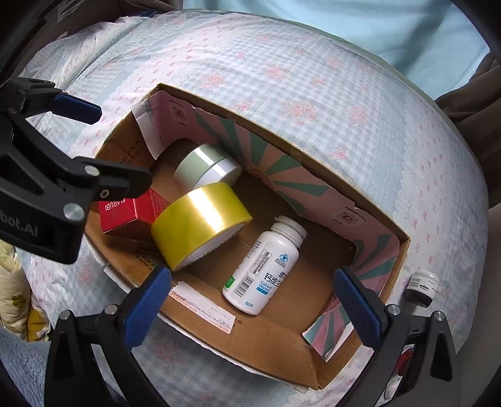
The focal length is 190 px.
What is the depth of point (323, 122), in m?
0.26
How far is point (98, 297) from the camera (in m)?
0.20
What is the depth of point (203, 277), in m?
0.22
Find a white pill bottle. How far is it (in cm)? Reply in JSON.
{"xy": [263, 272], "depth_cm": 17.8}
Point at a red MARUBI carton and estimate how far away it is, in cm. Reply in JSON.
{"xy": [125, 213], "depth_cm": 12.8}
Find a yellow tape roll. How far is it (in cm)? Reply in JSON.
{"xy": [200, 225], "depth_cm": 14.3}
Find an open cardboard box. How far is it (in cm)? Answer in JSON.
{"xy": [272, 347], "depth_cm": 14.9}
